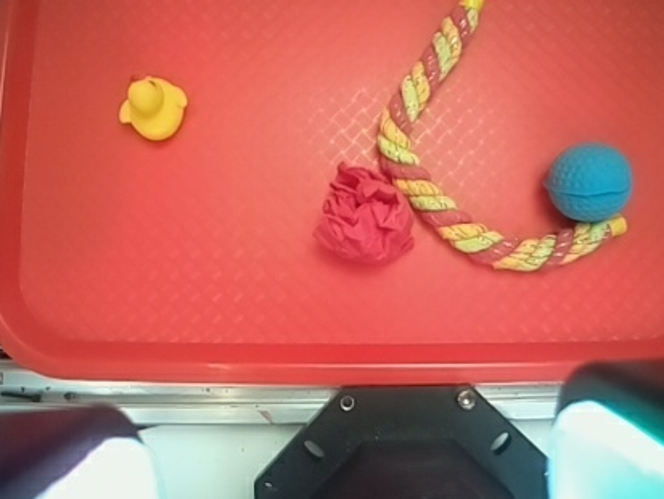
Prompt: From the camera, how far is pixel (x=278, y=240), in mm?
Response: approx. 288mm

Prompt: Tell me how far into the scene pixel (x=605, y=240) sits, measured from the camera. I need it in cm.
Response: approx. 27cm

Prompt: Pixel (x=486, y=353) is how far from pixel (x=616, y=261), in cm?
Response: approx. 9cm

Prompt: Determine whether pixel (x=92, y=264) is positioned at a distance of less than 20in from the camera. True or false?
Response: true

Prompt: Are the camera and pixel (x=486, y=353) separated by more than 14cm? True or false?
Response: true

